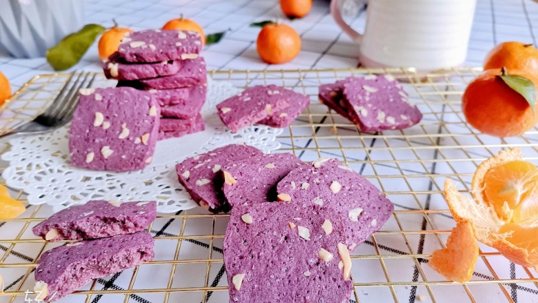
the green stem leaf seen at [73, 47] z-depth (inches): 16
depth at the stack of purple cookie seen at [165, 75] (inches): 12
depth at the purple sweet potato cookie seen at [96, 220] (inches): 9
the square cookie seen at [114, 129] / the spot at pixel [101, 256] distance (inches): 3
